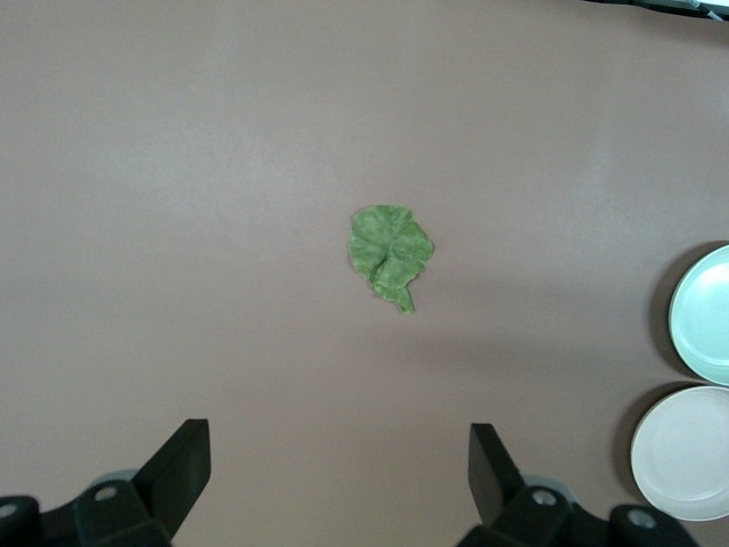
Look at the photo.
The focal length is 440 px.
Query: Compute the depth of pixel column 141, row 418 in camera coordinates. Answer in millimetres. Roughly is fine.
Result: About 626 mm from the camera.
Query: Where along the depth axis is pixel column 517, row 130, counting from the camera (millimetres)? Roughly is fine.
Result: Roughly 584 mm.
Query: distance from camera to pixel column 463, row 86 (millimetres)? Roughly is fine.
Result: 577 mm.
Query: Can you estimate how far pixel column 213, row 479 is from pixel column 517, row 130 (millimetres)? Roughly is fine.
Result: approx 648 mm
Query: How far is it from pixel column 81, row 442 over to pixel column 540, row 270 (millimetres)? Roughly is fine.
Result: 695 mm
